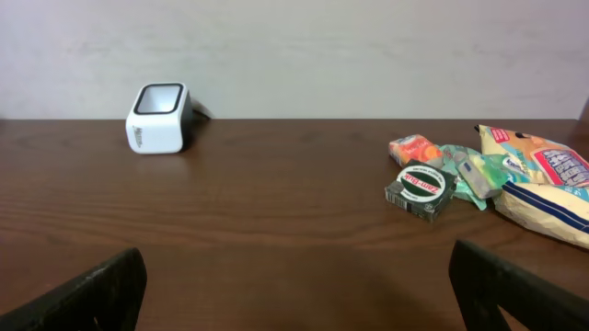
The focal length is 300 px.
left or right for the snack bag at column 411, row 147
Right.

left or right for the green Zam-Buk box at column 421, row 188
Right.

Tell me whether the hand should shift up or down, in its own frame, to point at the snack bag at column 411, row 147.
Down.

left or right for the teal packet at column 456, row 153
Right.

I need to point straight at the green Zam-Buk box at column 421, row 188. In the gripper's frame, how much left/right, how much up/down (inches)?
Right 6.1 in, then down 4.1 in.

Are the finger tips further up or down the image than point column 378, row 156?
Down.

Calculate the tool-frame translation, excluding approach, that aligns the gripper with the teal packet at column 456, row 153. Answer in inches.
Right 9.2 in, then down 3.6 in.

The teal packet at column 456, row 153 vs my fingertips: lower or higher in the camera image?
Higher.

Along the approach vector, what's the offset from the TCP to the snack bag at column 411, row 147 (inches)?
13.3 in.

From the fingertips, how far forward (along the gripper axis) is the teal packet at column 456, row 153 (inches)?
12.7 in.

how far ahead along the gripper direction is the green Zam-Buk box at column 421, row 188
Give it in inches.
9.6 in.

